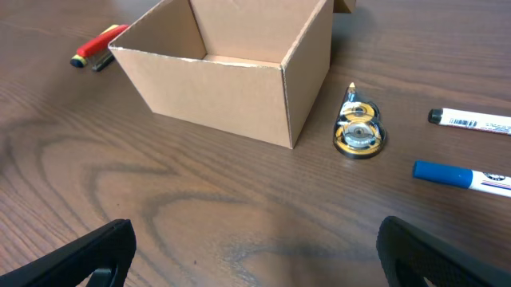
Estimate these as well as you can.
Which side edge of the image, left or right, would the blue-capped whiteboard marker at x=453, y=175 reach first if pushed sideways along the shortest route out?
right

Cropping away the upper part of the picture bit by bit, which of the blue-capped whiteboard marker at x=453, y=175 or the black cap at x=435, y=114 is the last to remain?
the blue-capped whiteboard marker

